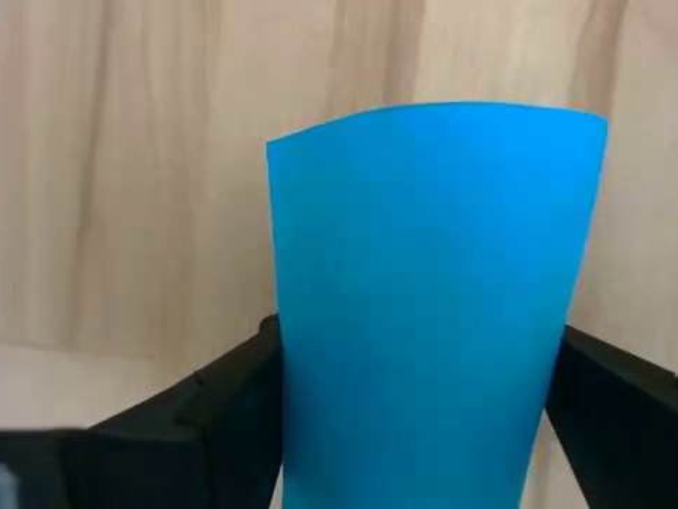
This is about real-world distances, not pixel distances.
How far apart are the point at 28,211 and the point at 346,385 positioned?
90 millimetres

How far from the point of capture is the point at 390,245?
6.8 centimetres

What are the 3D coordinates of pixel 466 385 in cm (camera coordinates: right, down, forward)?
(2.1, 2.1, 7.1)

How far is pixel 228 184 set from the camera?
0.368 ft

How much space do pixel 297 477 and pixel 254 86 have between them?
8.7cm

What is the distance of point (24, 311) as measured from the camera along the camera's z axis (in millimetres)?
115

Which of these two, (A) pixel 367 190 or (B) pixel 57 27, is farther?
(B) pixel 57 27

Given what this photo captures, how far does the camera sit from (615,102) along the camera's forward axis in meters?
0.109

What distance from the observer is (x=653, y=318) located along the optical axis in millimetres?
113

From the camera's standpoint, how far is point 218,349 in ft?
0.378

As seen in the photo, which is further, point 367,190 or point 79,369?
point 79,369

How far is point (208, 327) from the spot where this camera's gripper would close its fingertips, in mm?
51

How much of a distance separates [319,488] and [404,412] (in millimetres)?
25

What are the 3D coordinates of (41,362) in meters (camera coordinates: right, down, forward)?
(-0.073, 0.027, 0.116)

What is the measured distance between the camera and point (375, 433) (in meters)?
0.075

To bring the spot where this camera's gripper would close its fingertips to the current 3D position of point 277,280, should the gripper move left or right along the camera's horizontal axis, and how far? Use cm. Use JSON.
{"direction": "left", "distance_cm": 3.0}

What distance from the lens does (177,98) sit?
0.111 m

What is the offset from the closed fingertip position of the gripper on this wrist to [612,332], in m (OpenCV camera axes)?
(0.053, 0.001, 0.006)

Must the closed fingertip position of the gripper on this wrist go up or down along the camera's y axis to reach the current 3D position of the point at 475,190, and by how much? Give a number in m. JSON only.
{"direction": "up", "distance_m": 0.028}

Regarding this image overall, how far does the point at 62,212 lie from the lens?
113mm

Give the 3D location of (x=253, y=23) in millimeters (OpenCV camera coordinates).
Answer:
(-20, -55, 109)

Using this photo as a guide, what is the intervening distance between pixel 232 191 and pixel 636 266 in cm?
10.4

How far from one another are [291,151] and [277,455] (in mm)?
57

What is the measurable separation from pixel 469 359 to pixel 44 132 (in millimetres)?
109

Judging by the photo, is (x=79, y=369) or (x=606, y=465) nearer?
(x=606, y=465)
